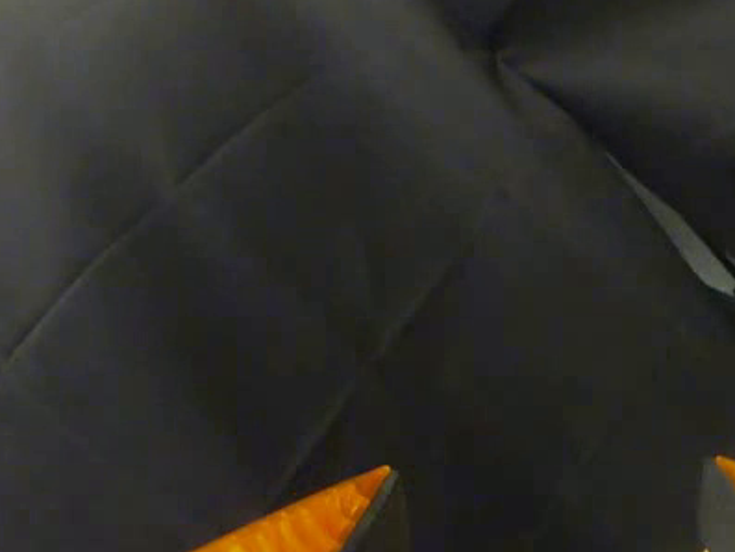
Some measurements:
[request] Depth to the spot at pixel (263, 276), please. Use metres. Digits only.
[reply] 0.794
[request] Is the spot at pixel (676, 473) in excess of 1.8 m from the lens?
[reply] nope
[request] How far is the spot at pixel (585, 275) from where the picture was taken (metres)? Digits only.
[reply] 0.852
[request] What distance separates the spot at pixel (180, 538) from the camera (metres)? Digits only.
[reply] 0.698
[request] i need the depth for the spot at pixel (95, 149)
Use metres. Digits only.
[reply] 0.795
[request] Let me know whether the spot at pixel (728, 93) is farther from the camera than 1.4 m.
[reply] nope
[request] What's the range from the camera to the spot at pixel (167, 426) (metres)? Digits only.
[reply] 0.733
[request] distance the spot at pixel (180, 538) and the spot at pixel (585, 275)
Use metres. Digits only.
[reply] 0.715
